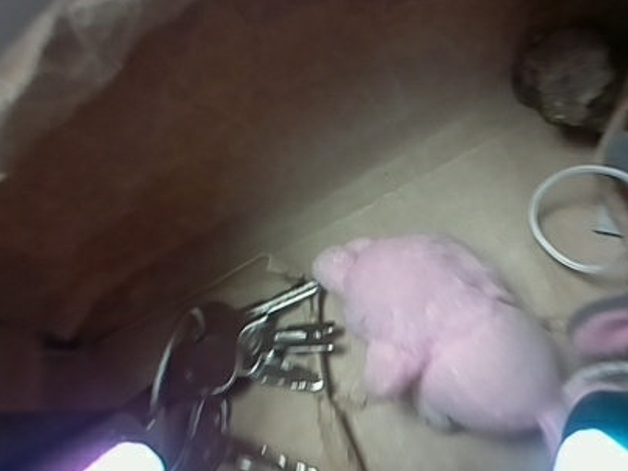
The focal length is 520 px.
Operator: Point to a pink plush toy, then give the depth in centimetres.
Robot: (444, 336), 12.8 cm
